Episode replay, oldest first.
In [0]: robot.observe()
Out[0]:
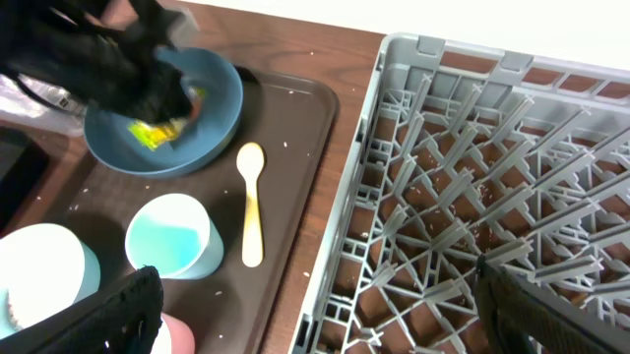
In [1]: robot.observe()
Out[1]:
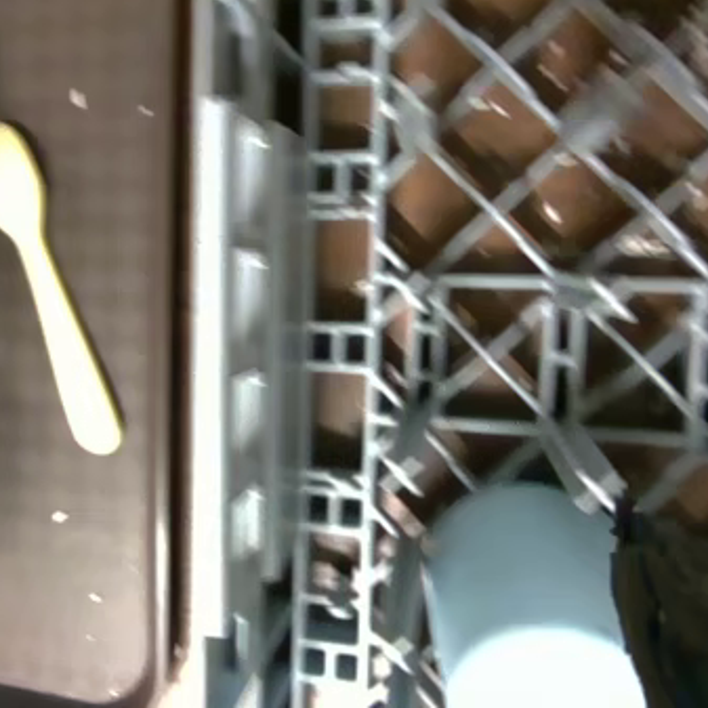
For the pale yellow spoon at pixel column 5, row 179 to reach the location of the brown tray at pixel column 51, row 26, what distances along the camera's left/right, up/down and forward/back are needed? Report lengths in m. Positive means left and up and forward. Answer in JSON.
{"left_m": -0.024, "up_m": 0.067, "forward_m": -0.009}

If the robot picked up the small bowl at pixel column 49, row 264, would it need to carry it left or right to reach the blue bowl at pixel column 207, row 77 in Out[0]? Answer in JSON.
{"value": "right"}

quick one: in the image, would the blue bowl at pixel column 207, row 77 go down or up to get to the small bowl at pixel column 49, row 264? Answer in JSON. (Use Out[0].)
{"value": "down"}

